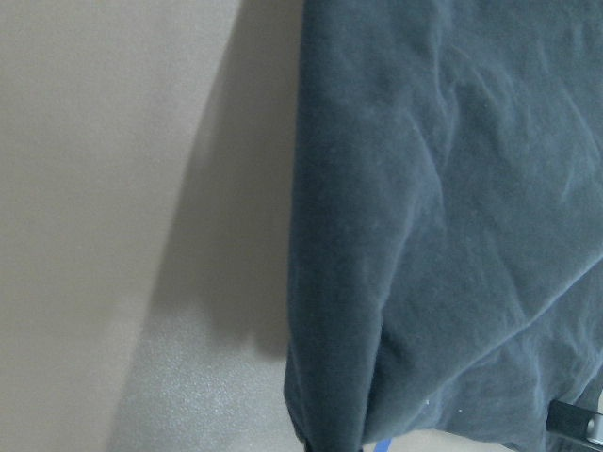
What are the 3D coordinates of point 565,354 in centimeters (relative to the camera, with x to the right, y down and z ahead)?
(17.4, 8.3, 28.8)

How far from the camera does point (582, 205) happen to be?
0.822ft

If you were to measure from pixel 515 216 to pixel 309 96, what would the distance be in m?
0.133

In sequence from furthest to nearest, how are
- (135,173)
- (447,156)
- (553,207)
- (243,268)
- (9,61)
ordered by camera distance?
(553,207), (447,156), (243,268), (135,173), (9,61)

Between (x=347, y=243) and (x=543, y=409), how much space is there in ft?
0.722

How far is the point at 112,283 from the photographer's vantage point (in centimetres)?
15.0

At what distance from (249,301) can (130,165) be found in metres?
0.069

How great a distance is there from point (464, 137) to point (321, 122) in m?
0.080

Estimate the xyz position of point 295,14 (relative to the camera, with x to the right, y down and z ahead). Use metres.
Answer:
(-0.002, -0.078, 0.159)

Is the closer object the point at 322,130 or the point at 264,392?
the point at 322,130

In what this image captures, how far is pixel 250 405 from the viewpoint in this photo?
187mm

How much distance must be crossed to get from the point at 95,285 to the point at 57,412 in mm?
46

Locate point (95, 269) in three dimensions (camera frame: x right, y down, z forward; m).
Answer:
(-0.069, 0.014, 0.147)

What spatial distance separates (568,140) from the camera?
24.2 centimetres

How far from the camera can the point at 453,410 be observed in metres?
0.244

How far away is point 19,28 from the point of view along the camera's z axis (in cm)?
12.3

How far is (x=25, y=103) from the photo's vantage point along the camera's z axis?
128 mm

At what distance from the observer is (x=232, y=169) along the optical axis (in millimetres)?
161

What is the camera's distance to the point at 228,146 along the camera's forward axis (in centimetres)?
15.9

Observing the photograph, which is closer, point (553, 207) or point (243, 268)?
point (243, 268)

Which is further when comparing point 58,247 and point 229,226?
point 229,226

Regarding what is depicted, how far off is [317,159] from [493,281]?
0.394 feet

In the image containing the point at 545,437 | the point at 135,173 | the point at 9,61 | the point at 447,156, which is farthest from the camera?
the point at 545,437
